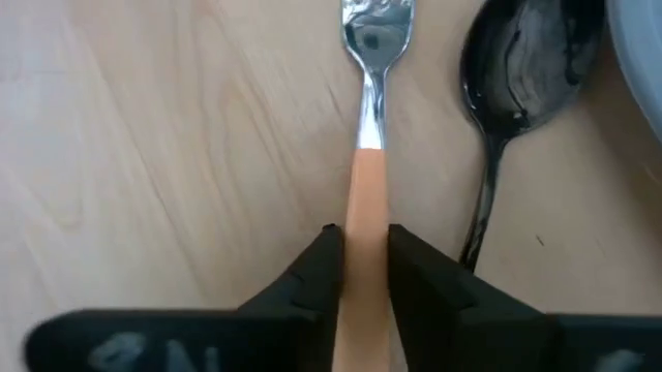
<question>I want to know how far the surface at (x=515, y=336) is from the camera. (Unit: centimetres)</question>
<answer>About 4 cm</answer>
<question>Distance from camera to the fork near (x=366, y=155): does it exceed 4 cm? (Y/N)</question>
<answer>Y</answer>
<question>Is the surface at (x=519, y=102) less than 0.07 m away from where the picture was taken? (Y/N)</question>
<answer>N</answer>
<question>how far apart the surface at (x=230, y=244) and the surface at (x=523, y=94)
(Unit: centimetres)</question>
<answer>About 10 cm</answer>
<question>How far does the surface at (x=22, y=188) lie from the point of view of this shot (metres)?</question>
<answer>About 0.10 m</answer>
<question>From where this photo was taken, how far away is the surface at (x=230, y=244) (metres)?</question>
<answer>About 0.10 m</answer>
